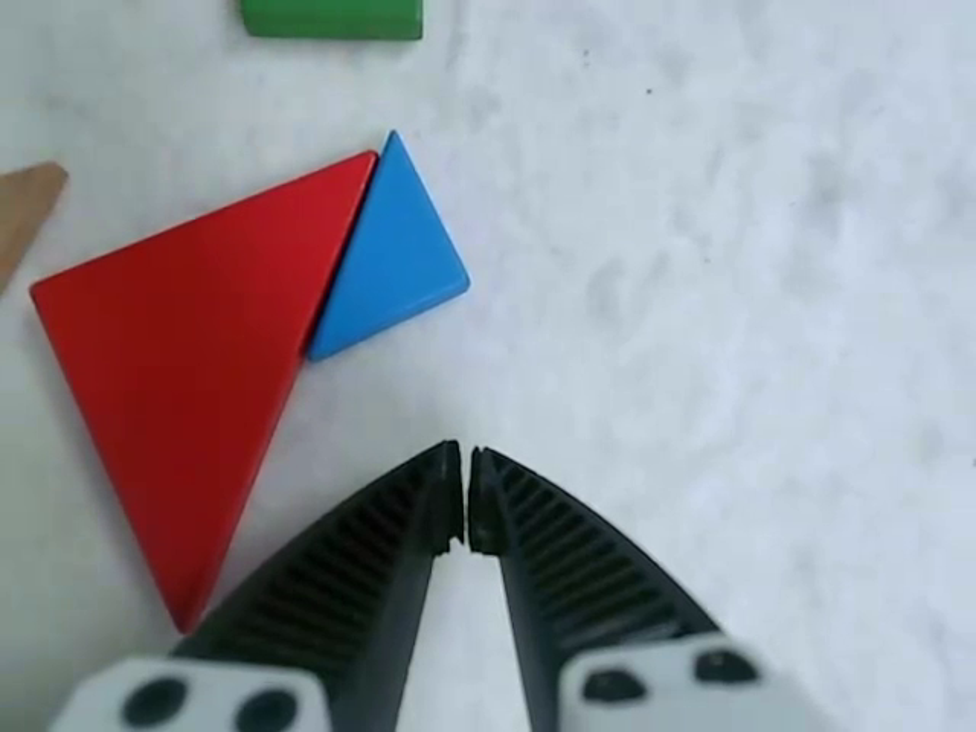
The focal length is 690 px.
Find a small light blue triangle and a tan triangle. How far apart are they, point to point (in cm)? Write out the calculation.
Small light blue triangle: pixel (392, 256), depth ≈ 18.0 cm
Tan triangle: pixel (19, 214), depth ≈ 17.3 cm
Offset in the image plane ≈ 9.4 cm
Depth offset = 18.0 - 17.3 = 0.7 cm
Total distance = √(offset in the image plane² + depth offset²) = √(9.4² + 0.7²) = 9.4 cm
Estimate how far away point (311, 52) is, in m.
0.196
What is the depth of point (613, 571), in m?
0.099
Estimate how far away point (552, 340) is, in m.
0.197
